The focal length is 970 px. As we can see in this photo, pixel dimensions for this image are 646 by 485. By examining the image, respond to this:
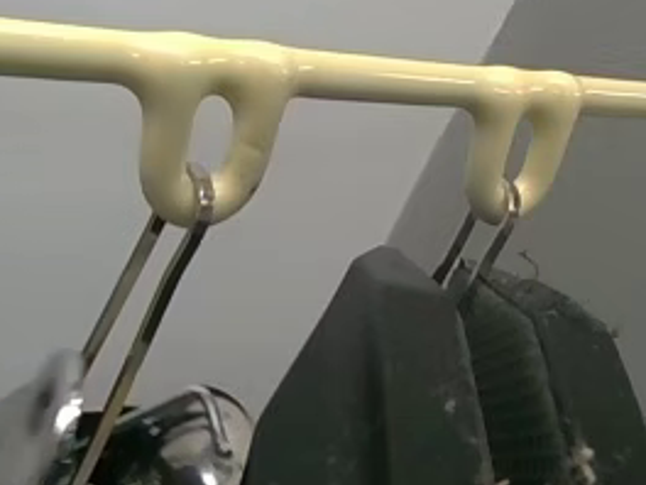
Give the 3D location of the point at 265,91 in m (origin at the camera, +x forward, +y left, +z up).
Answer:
(0.103, 0.006, 0.016)

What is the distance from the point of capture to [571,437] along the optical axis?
0.070 metres

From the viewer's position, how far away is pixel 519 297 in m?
0.085

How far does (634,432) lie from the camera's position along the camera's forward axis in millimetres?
72

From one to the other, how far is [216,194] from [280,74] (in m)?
0.015

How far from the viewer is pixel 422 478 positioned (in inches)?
2.58

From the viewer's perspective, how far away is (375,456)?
0.067 m

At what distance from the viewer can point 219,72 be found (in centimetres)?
9.9

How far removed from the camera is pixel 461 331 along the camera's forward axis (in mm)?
80

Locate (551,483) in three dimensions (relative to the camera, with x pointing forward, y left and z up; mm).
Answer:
(68, -16, -17)

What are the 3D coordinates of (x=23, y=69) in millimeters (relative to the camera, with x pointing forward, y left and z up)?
(94, 29, 16)

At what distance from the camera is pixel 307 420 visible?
73 millimetres

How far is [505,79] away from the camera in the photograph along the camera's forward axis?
115mm
